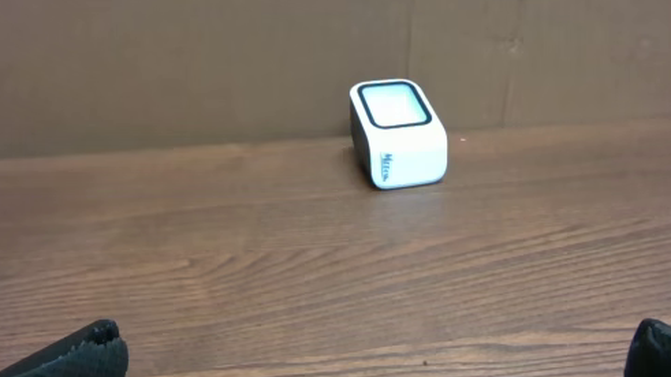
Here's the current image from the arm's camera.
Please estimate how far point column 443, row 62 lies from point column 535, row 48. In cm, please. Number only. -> 12.8
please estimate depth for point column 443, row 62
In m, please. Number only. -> 0.598
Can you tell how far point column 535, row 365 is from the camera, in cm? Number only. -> 28.6
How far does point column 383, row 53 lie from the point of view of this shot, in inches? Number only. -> 23.1
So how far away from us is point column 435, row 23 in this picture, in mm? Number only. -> 572
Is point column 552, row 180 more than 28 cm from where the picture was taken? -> yep
